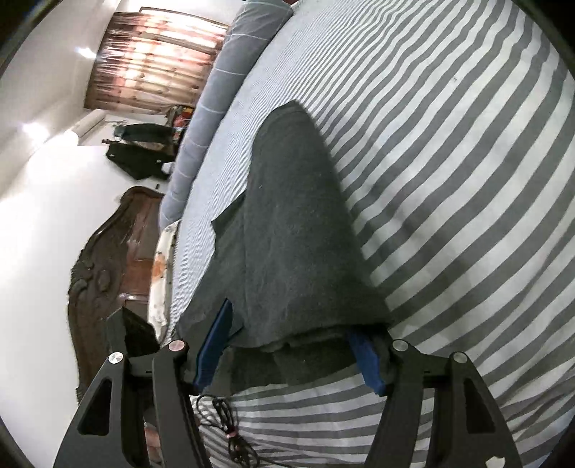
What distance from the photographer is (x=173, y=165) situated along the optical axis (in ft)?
6.83

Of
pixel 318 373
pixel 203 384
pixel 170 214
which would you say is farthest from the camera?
pixel 170 214

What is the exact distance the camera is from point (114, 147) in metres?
1.76

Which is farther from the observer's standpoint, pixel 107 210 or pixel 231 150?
pixel 107 210

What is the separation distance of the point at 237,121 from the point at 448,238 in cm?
59.9

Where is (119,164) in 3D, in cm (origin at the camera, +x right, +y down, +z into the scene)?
(-186.1, -89.1, 182.9)

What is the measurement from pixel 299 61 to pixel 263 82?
0.18 metres

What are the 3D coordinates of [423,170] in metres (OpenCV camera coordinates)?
(0.074, -0.040, 0.098)

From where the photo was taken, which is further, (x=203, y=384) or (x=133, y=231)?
(x=133, y=231)

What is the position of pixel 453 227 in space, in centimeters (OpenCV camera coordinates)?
(7.9, -0.8, 8.2)

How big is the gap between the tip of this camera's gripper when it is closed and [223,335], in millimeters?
46

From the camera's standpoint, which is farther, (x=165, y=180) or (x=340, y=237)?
(x=165, y=180)

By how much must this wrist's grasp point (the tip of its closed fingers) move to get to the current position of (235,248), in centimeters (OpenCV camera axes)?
(-6.1, -3.1, 12.7)

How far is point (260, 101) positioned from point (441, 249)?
0.44 m

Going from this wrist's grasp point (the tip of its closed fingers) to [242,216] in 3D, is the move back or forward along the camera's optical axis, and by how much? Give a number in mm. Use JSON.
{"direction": "forward", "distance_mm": 142}

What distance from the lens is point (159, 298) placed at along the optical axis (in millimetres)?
896

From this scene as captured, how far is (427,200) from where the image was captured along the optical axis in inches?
3.76

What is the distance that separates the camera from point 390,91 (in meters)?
0.12

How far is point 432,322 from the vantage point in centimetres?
8.4

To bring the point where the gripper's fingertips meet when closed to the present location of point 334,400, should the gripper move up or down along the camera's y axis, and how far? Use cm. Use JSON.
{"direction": "down", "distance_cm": 7.5}

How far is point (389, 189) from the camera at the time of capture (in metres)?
0.12

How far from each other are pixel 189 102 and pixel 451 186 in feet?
12.18

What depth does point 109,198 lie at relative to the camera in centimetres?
164.4

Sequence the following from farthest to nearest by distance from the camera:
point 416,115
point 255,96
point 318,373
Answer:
point 255,96, point 318,373, point 416,115

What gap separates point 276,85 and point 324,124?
0.840 ft

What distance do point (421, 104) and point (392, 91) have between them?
0.101 ft

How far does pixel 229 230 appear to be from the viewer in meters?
0.29
